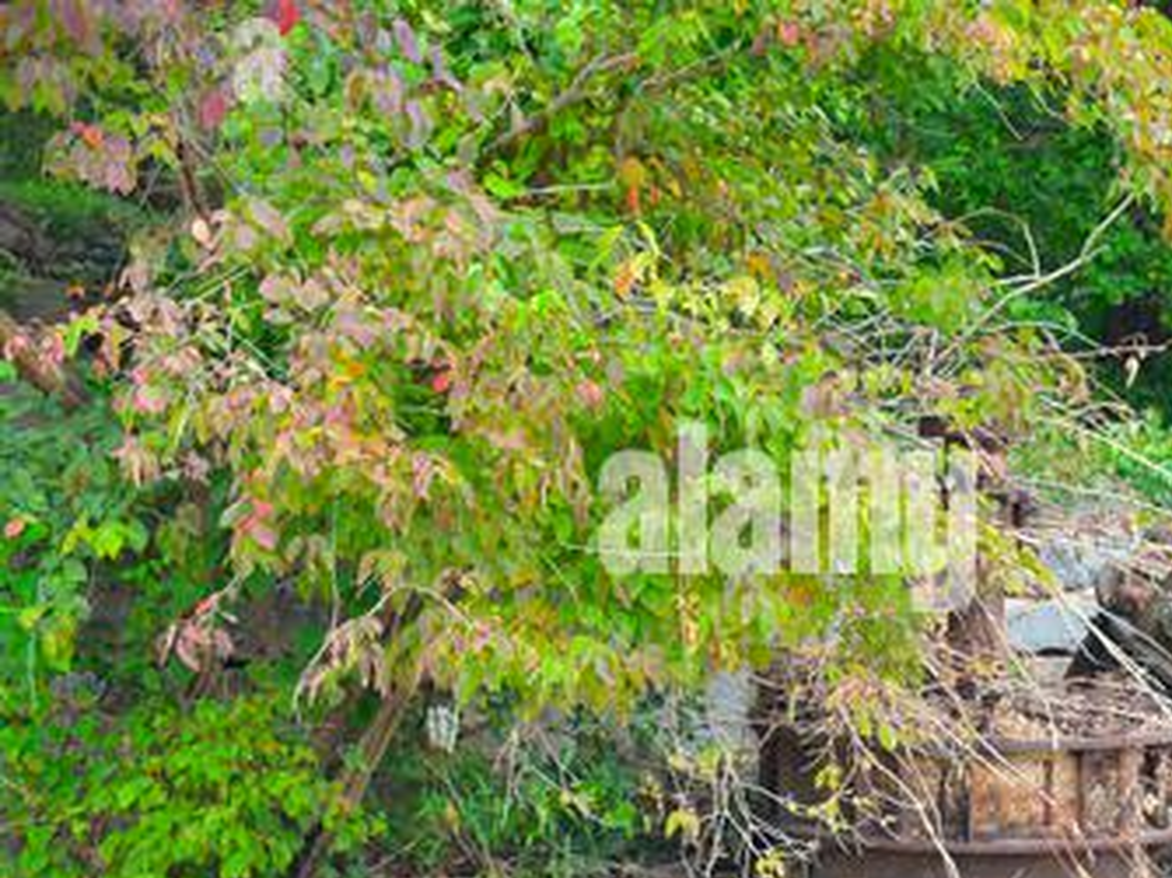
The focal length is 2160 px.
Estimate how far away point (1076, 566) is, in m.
10.03
